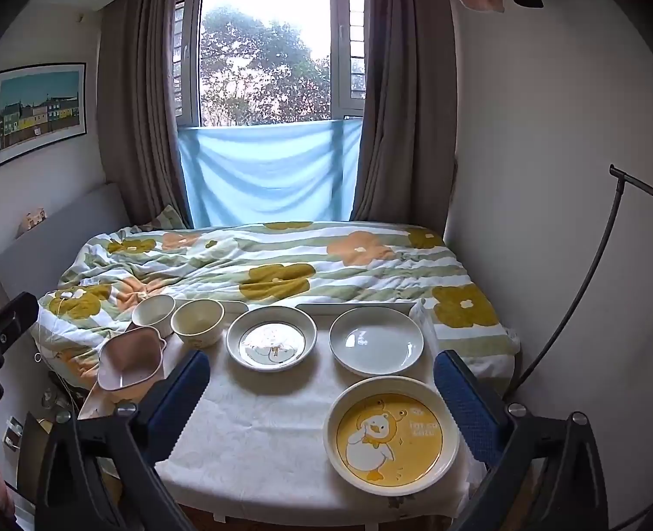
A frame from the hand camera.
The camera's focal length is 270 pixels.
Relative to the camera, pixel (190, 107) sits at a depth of 1228 mm.
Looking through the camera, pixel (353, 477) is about 249 mm away.
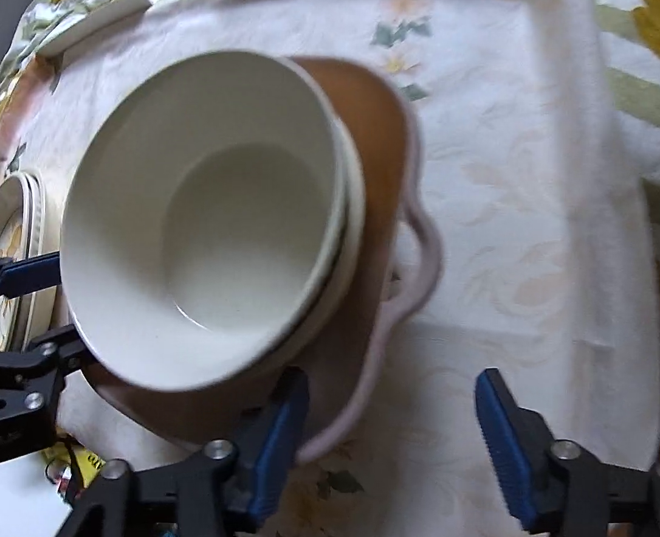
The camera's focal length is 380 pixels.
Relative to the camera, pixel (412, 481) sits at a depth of 138 mm.
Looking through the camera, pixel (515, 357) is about 133 mm away.
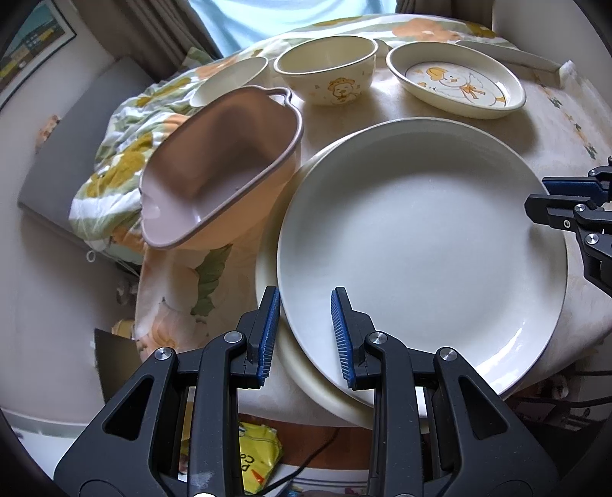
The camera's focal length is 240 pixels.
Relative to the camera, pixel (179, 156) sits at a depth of 219 mm.
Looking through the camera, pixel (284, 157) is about 135 mm away.
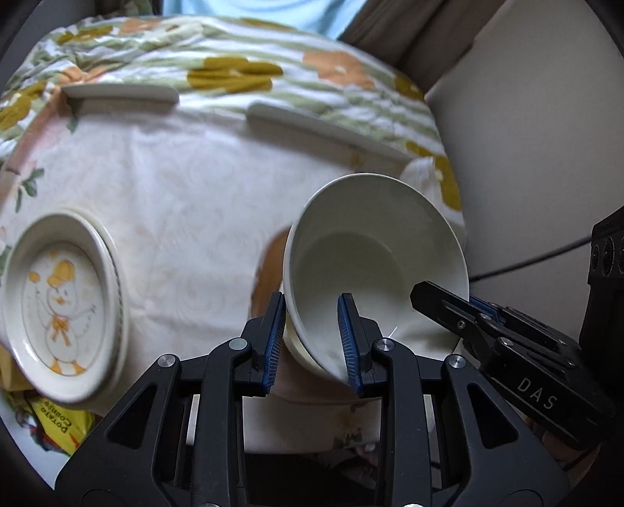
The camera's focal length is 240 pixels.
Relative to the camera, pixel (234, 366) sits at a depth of 68 mm.
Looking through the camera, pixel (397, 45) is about 860 mm away.
